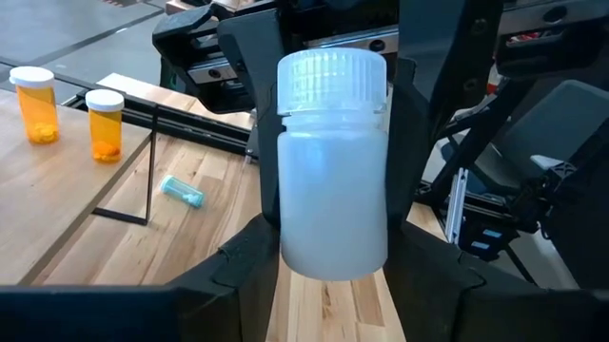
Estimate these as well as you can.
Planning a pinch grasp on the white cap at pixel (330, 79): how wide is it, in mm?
16mm.

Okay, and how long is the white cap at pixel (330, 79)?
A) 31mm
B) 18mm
A)

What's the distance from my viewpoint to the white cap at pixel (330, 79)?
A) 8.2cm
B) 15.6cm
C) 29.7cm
A)

